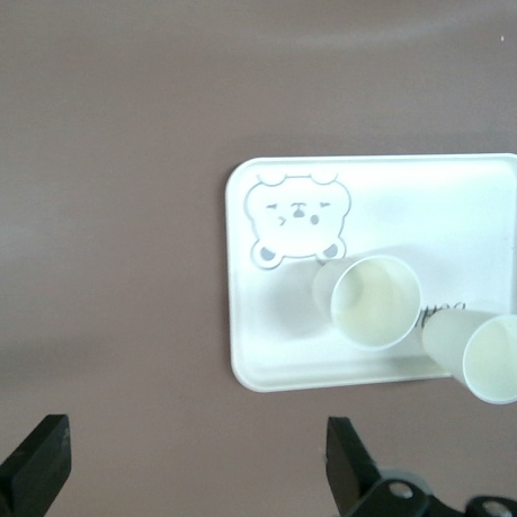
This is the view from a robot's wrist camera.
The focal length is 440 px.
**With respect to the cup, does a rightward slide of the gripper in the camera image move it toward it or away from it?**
toward it

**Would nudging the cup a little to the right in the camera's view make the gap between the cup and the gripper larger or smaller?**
larger

